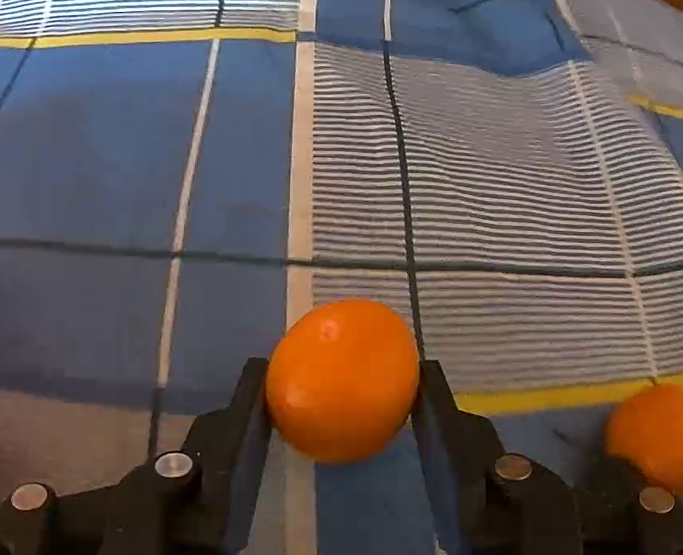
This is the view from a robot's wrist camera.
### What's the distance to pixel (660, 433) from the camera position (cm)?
11.8 cm

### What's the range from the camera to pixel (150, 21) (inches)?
7.5 in

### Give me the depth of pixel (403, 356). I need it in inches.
4.3 in

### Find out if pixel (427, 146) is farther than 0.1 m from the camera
yes

